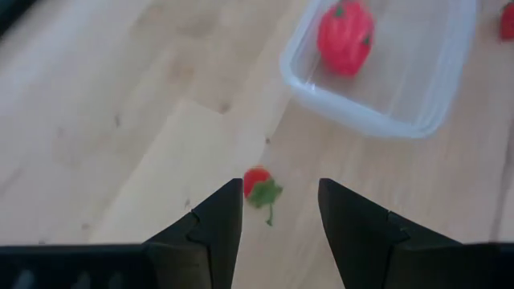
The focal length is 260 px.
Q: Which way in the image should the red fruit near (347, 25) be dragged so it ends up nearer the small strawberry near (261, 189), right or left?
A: left
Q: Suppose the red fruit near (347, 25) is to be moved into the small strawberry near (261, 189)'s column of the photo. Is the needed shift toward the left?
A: yes
